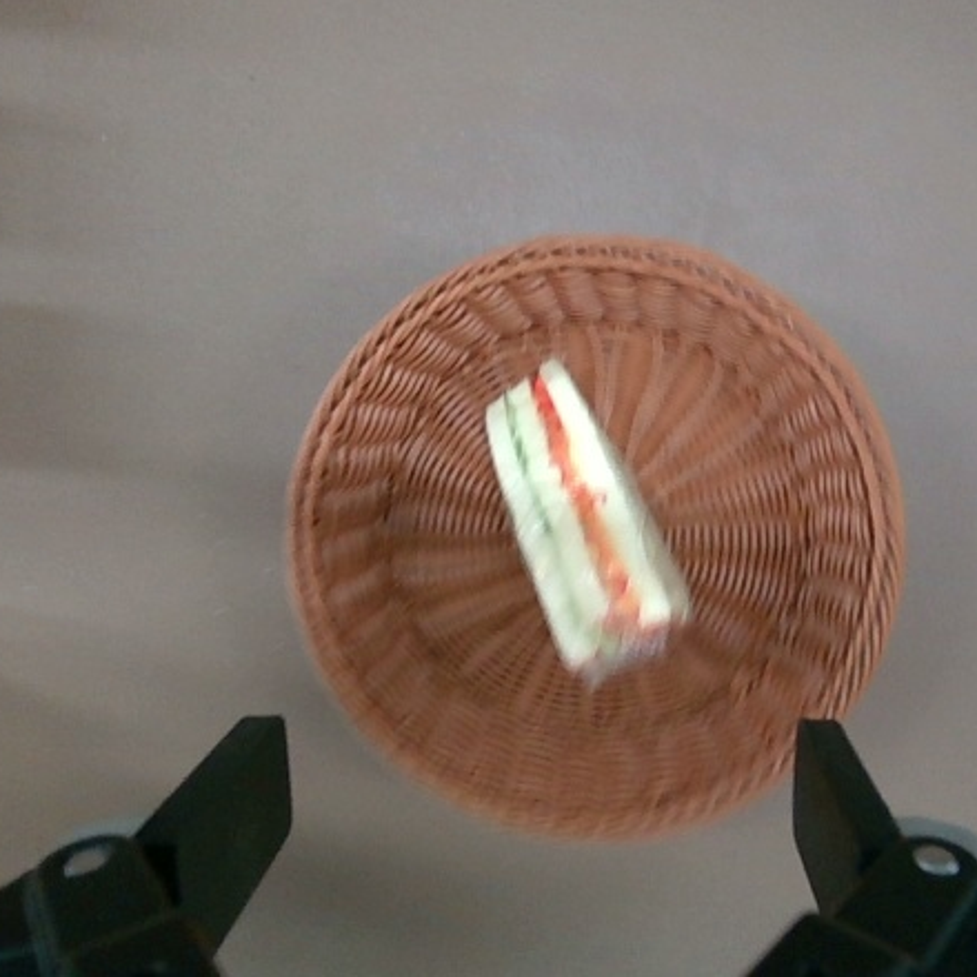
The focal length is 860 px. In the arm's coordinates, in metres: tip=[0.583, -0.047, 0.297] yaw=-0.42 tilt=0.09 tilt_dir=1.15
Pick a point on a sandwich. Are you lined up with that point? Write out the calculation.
Sandwich: at (580, 516)
Where the gripper would land: (580, 548)
Error right in the image ~ 0.000 m
Error up in the image ~ 0.012 m
Image right, in the arm's axes = (cos(yaw), sin(yaw)) = (cos(-0.42), sin(-0.42)) = (0.913, -0.408)
Image up, in the arm's axes = (-sin(yaw), cos(yaw)) = (0.408, 0.913)
Move = error right * image right + error up * image up = 0.000 * (0.913, -0.408) + 0.012 * (0.408, 0.913) = (0.005, 0.011) m
Goal = tip + move = (0.583, -0.047) + (0.005, 0.011) = (0.588, -0.036) m
Distance to move = sqrt(0.005**2 + 0.011**2) = 0.012 m
Lined up (within 0.02 m)? 0.012 < 0.02, so yes
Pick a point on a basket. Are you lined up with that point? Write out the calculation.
Basket: at (787, 391)
Where the gripper would land: (580, 548)
Error right in the image ~ 0.101 m
Error up in the image ~ 0.063 m
Image right, in the arm's axes = (cos(yaw), sin(yaw)) = (cos(-0.42), sin(-0.42)) = (0.913, -0.408)
Image up, in the arm's axes = (-sin(yaw), cos(yaw)) = (0.408, 0.913)
Move = error right * image right + error up * image up = 0.101 * (0.913, -0.408) + 0.063 * (0.408, 0.913) = (0.118, 0.016) m
Goal = tip + move = (0.583, -0.047) + (0.118, 0.016) = (0.701, -0.031) m
Distance to move = sqrt(0.118**2 + 0.016**2) = 0.119 m
Lined up (within 0.02 m)? 0.119 >= 0.02, so no
